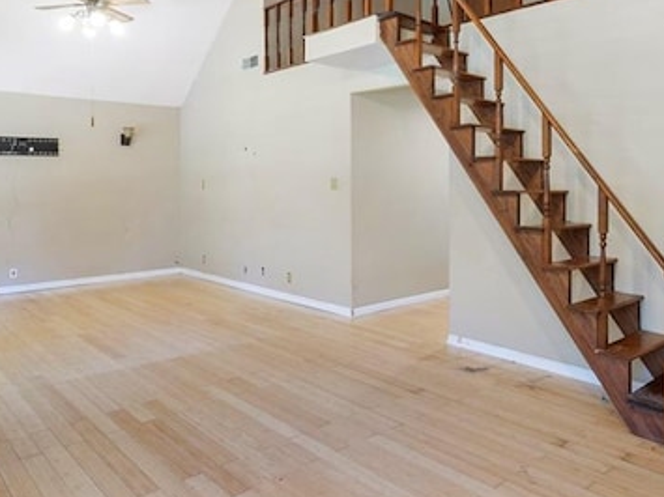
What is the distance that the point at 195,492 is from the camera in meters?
2.63

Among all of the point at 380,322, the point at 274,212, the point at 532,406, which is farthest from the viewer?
the point at 274,212

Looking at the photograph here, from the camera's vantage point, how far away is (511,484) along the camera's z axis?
260 centimetres

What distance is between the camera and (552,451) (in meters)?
2.90

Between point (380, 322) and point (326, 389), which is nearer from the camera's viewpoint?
point (326, 389)

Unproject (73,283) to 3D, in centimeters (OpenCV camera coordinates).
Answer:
(-365, 45, 787)

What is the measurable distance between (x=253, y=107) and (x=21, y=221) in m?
3.52

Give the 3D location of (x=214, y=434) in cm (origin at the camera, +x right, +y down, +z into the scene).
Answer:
(-67, 105, 322)

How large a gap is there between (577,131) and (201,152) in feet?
18.9

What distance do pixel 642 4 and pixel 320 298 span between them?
4128 millimetres

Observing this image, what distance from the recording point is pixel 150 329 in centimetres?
550

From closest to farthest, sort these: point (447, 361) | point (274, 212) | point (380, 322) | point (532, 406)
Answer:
1. point (532, 406)
2. point (447, 361)
3. point (380, 322)
4. point (274, 212)

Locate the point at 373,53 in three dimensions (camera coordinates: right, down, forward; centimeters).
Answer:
(36, -171, 454)

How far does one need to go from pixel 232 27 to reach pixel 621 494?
6.63m

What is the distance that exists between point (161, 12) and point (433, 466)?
6.18 m

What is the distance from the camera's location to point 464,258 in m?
4.53

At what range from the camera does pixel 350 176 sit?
561 cm

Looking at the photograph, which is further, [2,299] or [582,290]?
[2,299]

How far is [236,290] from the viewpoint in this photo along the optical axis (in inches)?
287

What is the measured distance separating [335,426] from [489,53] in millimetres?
2979

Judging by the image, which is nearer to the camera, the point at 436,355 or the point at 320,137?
the point at 436,355

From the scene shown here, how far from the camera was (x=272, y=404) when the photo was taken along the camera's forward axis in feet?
11.9

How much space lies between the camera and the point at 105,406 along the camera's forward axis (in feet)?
11.9
